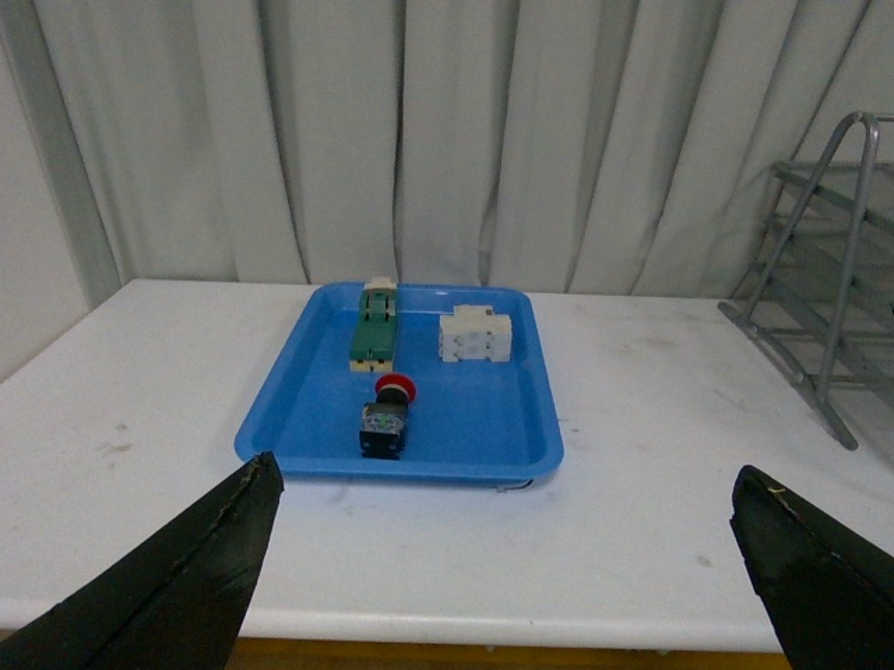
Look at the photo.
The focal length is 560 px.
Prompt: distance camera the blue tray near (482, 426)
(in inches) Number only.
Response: 20.2

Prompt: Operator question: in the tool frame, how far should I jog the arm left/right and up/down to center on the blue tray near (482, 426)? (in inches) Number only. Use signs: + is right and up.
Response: (1.0, -10.0)

